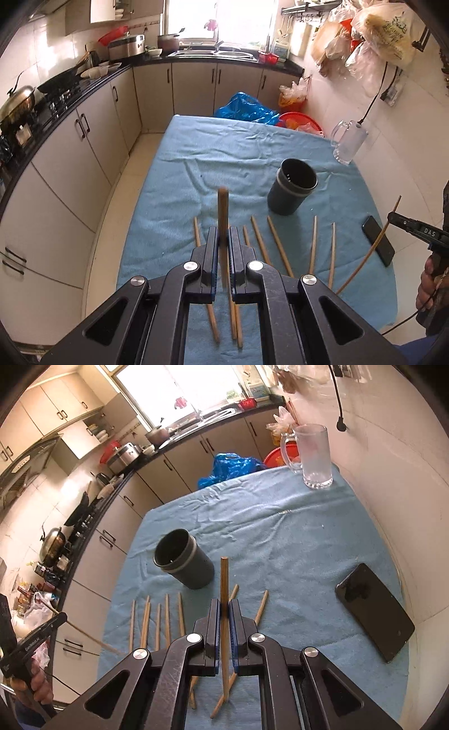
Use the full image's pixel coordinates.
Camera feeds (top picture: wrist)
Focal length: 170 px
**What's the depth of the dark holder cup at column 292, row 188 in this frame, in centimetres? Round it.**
29 centimetres

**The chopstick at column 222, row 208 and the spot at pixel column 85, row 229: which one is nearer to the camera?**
the chopstick at column 222, row 208

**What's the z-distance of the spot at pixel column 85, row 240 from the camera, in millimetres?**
769 millimetres

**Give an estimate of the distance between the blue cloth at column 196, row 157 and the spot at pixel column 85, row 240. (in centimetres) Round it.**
93 centimetres

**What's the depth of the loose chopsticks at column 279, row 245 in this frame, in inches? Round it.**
12 inches

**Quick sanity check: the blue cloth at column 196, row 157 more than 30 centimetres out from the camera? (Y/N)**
Y

